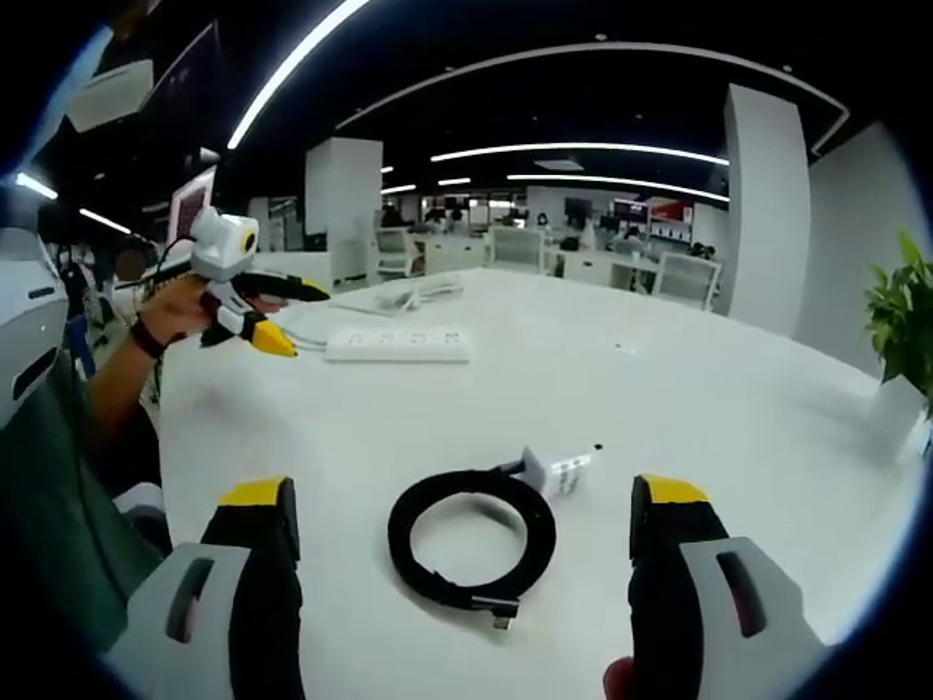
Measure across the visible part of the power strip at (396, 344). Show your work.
Actual span ≈ 20.8 cm
Edge pixels: (325, 344), (470, 344)
Span in pixels = 470 − 325 = 145 px
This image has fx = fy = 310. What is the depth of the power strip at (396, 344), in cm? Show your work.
Depth = focal length × actual span / span in pixels = 310 × 20.8 / 145 = 44.5 cm
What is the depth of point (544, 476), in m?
0.187
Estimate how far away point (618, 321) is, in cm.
61.4
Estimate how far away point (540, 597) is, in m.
0.132
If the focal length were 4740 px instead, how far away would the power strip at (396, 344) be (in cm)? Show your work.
Depth = focal length × actual span / span in pixels = 4740 × 20.8 / 145 = 679.9 cm
